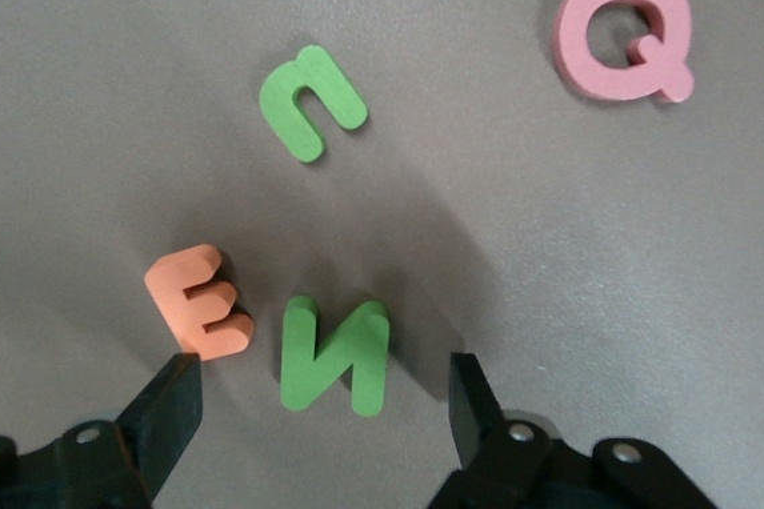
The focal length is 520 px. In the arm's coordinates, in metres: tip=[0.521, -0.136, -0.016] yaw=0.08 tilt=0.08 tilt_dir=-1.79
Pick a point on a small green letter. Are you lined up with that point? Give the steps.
Small green letter: pixel (358, 345)
Spot straight below the gripper: (325, 390)
Gap right in the picture ≈ 0.012 m
Gap up in the picture ≈ 0.023 m
Picture right, in the arm's axes = (cos(yaw), sin(yaw)) = (cos(0.08), sin(0.08)) = (0.997, 0.080)
Picture up, in the arm's axes = (-sin(yaw), cos(yaw)) = (-0.080, 0.997)
Move = gap right × picture right + gap up × picture up = 0.012 × (0.997, 0.080) + 0.023 × (-0.080, 0.997) = (0.010, 0.024) m
Target = tip + move = (0.521, -0.136) + (0.010, 0.024) = (0.531, -0.112) m
Length of the move = √(0.010² + 0.024²) = 0.026 m
Lined up (within 0.02 m)? 0.026 ≥ 0.02, so no
